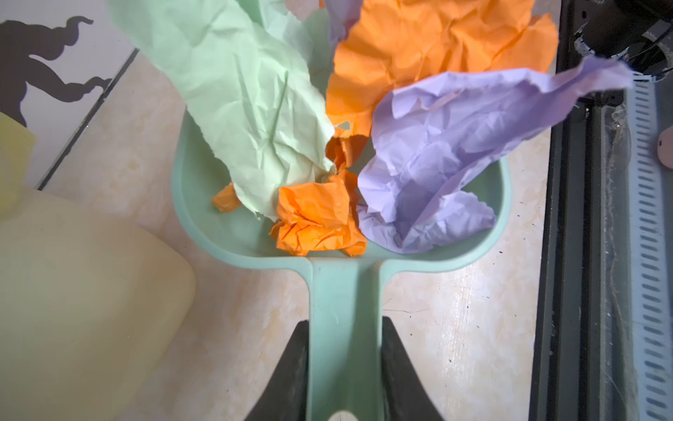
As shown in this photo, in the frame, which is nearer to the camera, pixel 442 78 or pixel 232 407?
pixel 442 78

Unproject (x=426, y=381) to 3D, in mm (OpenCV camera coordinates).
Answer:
(97, 187, 262)

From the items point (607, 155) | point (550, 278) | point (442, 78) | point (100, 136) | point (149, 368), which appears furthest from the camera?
point (100, 136)

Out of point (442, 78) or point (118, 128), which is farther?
point (118, 128)

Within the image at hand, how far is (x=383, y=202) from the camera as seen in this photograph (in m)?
0.108

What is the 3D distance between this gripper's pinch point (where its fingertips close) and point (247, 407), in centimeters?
25.8

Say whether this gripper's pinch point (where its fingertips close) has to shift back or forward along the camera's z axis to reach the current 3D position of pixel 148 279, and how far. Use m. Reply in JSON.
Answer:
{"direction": "forward", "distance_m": 0.119}

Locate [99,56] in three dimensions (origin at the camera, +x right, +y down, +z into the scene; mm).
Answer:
(-429, -240, 418)

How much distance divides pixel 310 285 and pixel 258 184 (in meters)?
0.042

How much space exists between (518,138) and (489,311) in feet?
0.887

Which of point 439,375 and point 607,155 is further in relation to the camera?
point 607,155

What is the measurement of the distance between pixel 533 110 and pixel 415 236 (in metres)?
0.062

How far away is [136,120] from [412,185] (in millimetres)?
477

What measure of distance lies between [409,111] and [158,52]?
3.18 inches

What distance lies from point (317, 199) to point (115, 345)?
0.757 feet

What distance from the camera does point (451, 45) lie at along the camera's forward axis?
0.079 meters

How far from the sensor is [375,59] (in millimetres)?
79

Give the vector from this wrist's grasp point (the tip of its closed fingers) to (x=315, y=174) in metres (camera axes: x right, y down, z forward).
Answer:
(-0.009, -0.061, 0.003)

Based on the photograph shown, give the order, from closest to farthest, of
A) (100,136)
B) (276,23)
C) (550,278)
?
(276,23) → (550,278) → (100,136)

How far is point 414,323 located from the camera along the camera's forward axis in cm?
27.9

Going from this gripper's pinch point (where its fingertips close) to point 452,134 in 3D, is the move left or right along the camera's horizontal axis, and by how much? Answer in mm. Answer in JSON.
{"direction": "right", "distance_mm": 45}

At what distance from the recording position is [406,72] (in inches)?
3.19

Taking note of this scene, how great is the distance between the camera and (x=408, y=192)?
0.355ft

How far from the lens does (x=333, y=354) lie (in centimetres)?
7.8

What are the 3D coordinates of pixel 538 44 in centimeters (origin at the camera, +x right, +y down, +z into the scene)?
(6.4, -4.7, 7.6)

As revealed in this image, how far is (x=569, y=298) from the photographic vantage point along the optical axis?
0.904 ft

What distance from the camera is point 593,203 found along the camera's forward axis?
30.4 centimetres
